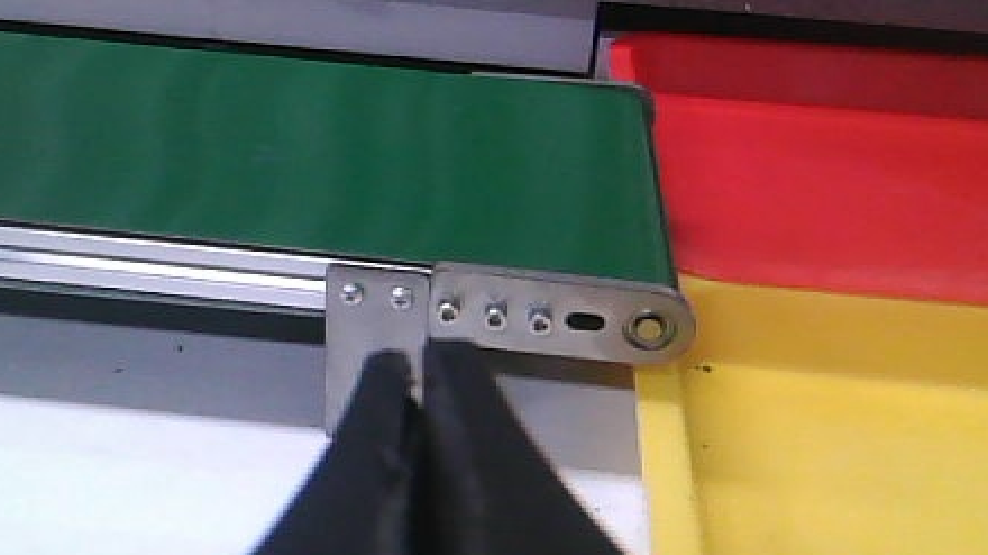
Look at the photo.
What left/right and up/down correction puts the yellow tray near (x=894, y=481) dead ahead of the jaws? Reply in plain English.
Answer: I'd say 6.0 inches to the right and 6.3 inches down.
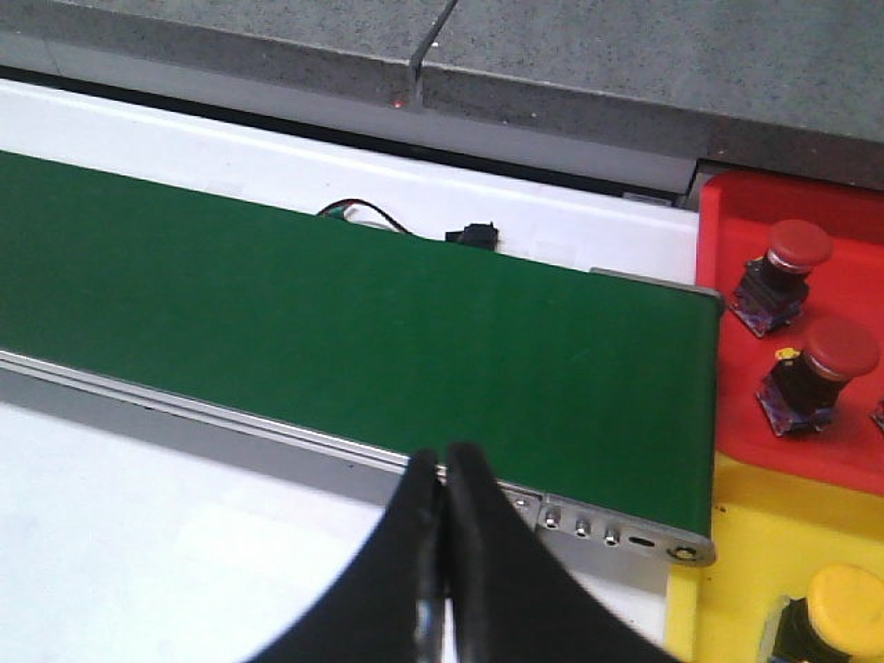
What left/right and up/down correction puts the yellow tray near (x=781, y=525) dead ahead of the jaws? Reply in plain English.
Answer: I'd say 7.3 inches to the right and 6.7 inches down.
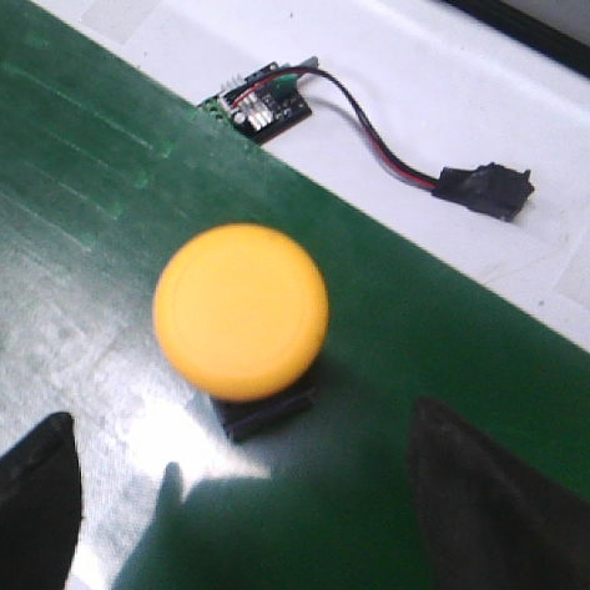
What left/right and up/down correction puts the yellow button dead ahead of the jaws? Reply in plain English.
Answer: I'd say 0.1 inches to the left and 0.7 inches up.
